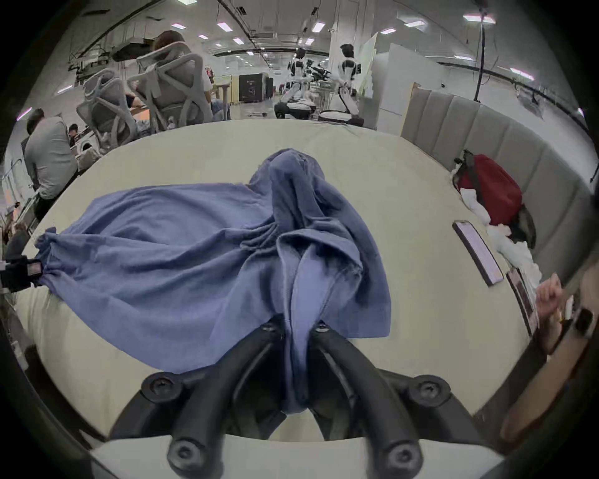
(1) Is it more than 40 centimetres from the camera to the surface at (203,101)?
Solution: Yes.
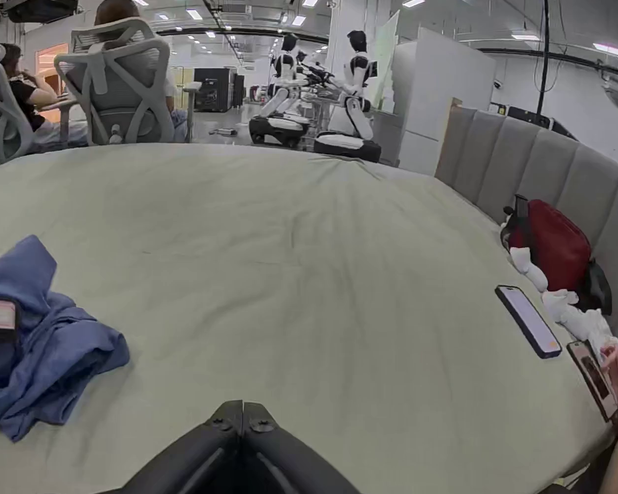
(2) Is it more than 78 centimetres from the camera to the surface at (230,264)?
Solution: No.
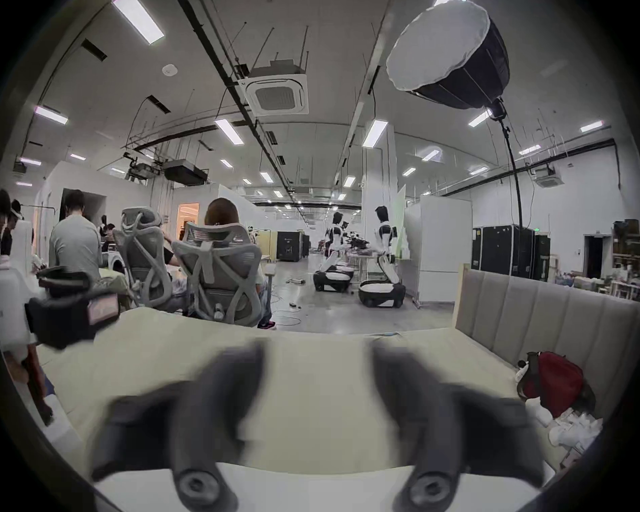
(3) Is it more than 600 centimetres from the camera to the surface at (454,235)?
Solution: No.
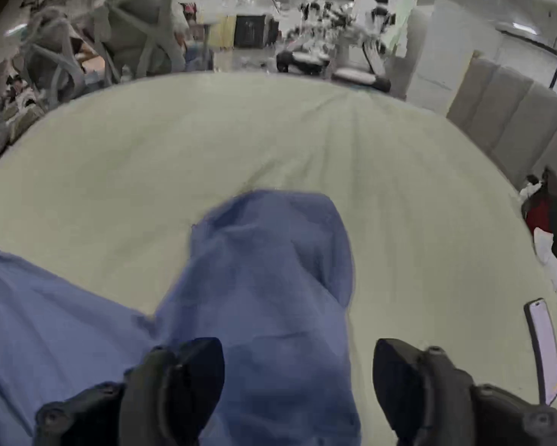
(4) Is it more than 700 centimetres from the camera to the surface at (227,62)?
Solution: No.
